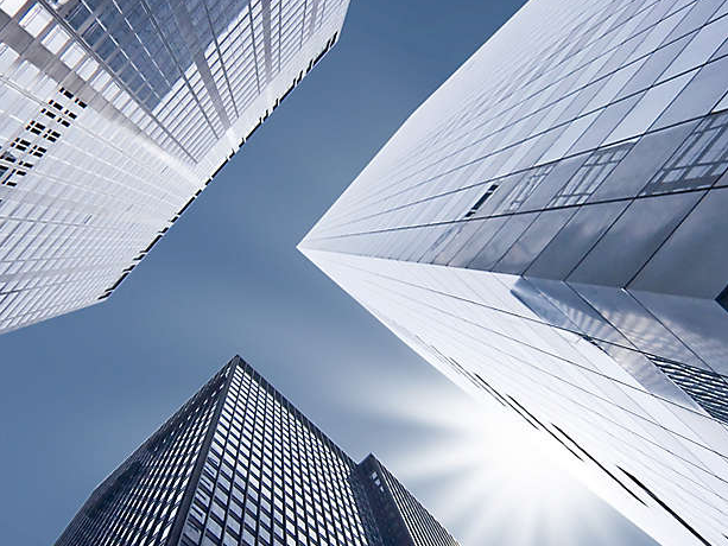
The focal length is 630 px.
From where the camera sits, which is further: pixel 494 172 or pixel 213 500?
pixel 213 500

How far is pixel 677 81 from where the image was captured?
12.6 m

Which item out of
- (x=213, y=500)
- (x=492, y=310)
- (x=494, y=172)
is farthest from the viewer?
(x=213, y=500)

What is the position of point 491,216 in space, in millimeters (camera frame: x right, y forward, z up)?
(3338, 16983, 1461)

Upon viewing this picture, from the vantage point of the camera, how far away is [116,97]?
54812mm

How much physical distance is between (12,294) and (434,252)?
67684 millimetres

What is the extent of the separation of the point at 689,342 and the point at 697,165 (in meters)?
2.64

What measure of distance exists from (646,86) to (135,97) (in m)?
52.6

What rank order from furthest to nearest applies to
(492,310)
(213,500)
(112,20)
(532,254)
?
(213,500)
(112,20)
(492,310)
(532,254)

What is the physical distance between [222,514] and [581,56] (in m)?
54.1

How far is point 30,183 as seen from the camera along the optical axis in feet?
177

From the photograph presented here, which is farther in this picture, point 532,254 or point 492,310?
point 492,310

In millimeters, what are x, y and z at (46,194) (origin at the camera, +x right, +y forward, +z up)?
(-29940, 58214, 7350)

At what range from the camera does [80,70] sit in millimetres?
46205

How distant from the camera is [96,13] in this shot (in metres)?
40.6

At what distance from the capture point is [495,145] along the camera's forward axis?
79.4 ft

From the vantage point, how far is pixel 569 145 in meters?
15.8

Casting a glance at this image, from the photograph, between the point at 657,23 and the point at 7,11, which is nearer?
the point at 657,23

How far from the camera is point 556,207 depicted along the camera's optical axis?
1330cm

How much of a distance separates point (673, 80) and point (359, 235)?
3067cm

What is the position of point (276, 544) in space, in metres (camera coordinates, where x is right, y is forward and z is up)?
(-9.30, 63.88, -28.52)

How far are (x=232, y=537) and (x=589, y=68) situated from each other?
52.8 m

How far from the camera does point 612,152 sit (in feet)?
41.6
